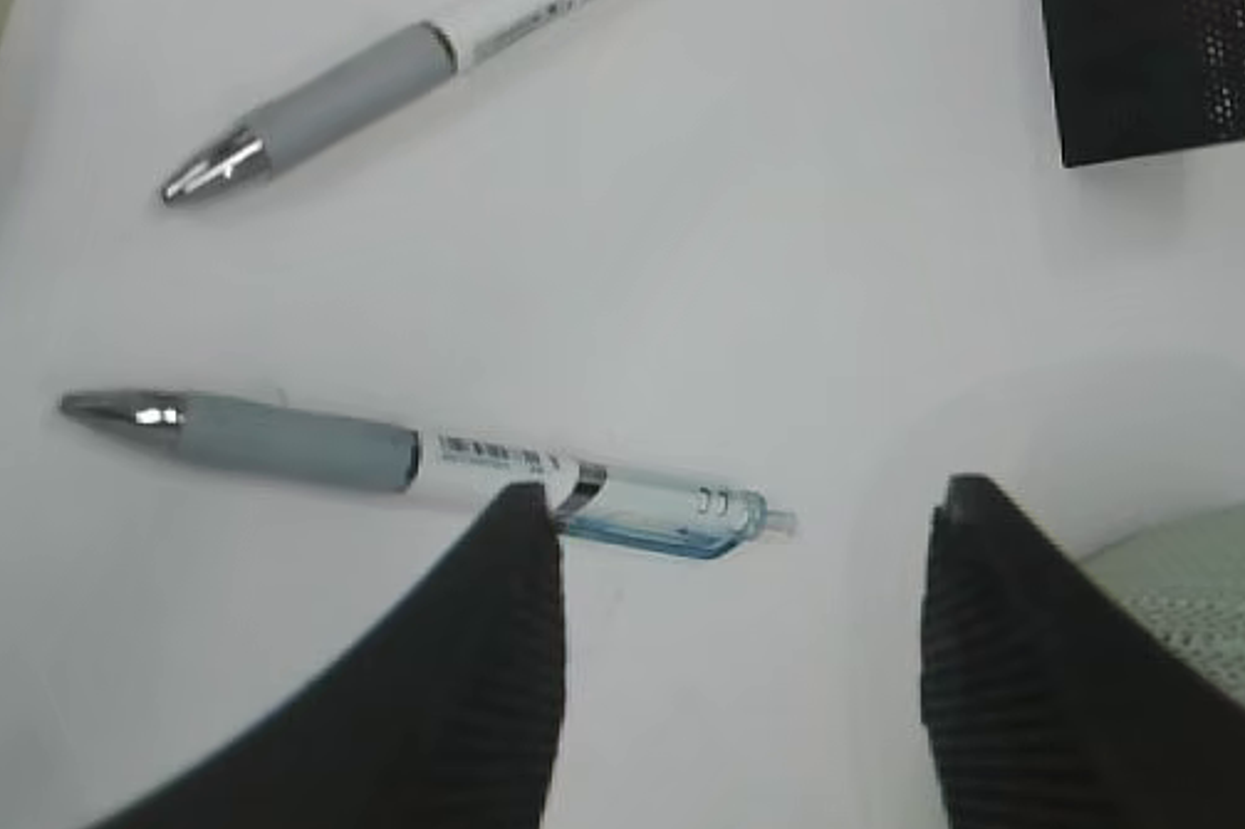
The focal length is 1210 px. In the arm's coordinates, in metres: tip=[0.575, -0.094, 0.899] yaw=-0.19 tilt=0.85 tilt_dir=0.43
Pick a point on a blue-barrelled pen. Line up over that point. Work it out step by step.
Blue-barrelled pen: pixel (414, 451)
Where the gripper would land: (276, 431)
Gap right in the image ≈ 0.023 m
Gap up in the image ≈ -0.006 m
Image right, in the arm's axes = (cos(yaw), sin(yaw)) = (cos(-0.19), sin(-0.19)) = (0.982, -0.189)
Image up, in the arm's axes = (-sin(yaw), cos(yaw)) = (0.189, 0.982)
Move = gap right · image right + gap up · image up = 0.023 · (0.982, -0.189) + (-0.006) · (0.189, 0.982) = (0.021, -0.010) m
New position = tip + move = (0.575, -0.094) + (0.021, -0.010) = (0.596, -0.104) m
Distance to move = √(0.021² + (-0.010)²) = 0.023 m
Lined up already (within 0.02 m)? 0.023 ≥ 0.02, so no
